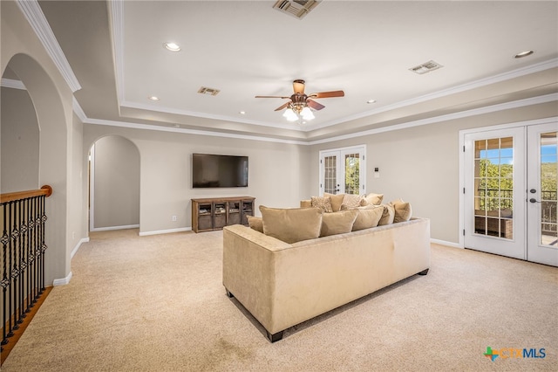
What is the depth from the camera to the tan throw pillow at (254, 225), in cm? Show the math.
Opposite edges: (246, 215), (262, 232)
Physical span parallel to the image plane ≈ 23.8 cm
Span in pixels = √((262 − 246)² + (232 − 215)²) = 23 px
Focal length ≈ 260 px
Depth = focal length × physical span / span in pixels = 260 × 23.8 / 23 = 269.0 cm
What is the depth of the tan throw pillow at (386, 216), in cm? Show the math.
Opposite edges: (386, 204), (386, 225)
Physical span parallel to the image plane ≈ 23.8 cm
Span in pixels = 225 − 204 = 21 px
Depth = focal length × physical span / span in pixels = 260 × 23.8 / 21 = 294.7 cm
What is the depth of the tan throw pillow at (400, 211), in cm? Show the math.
Opposite edges: (401, 200), (401, 222)
Physical span parallel to the image plane ≈ 26.4 cm
Span in pixels = 222 − 200 = 22 px
Depth = focal length × physical span / span in pixels = 260 × 26.4 / 22 = 312.0 cm
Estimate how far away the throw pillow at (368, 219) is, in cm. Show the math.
Opposite edges: (352, 230), (383, 206)
Physical span parallel to the image plane ≈ 41.5 cm
Span in pixels = √((383 − 352)² + (230 − 206)²) = 39 px
Depth = focal length × physical span / span in pixels = 260 × 41.5 / 39 = 276.7 cm
